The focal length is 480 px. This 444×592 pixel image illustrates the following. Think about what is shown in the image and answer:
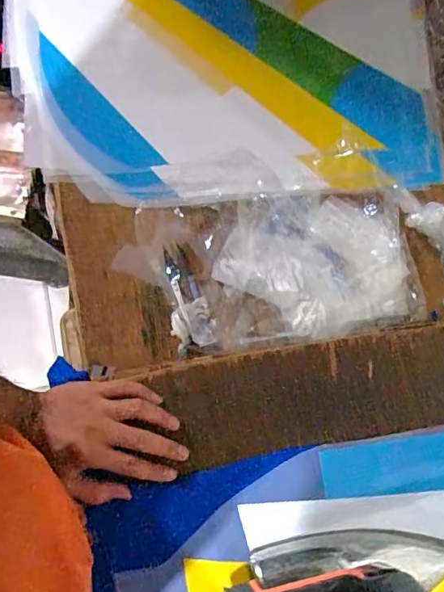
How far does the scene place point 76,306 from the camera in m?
0.573

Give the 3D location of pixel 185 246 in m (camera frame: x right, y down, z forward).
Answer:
(-0.043, -0.058, 0.566)

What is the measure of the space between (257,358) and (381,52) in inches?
23.47

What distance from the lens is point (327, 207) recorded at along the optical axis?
0.569 meters

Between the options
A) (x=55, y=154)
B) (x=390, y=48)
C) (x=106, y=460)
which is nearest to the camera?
(x=106, y=460)

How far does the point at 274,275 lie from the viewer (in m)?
0.556

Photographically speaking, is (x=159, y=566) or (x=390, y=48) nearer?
(x=159, y=566)

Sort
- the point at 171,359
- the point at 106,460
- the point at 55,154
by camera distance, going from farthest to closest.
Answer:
the point at 55,154
the point at 171,359
the point at 106,460

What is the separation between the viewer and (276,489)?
0.482m

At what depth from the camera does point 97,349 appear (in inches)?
21.63

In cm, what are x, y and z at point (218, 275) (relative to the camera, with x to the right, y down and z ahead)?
(-0.4, -2.4, 55.8)

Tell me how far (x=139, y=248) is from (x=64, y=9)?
390 millimetres

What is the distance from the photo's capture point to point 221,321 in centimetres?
53.5

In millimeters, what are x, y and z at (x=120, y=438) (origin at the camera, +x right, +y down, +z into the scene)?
(-98, 138, 464)

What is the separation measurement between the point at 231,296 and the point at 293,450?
0.181 m

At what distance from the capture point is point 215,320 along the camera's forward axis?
0.532 metres

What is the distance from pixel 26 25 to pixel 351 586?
726mm

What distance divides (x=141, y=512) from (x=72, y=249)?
0.305 metres

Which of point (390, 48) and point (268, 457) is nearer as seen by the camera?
point (268, 457)

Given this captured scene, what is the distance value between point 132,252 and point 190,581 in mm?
353

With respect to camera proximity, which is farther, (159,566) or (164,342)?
(164,342)

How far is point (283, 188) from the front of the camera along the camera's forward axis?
0.571 metres

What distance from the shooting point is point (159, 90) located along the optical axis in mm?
614
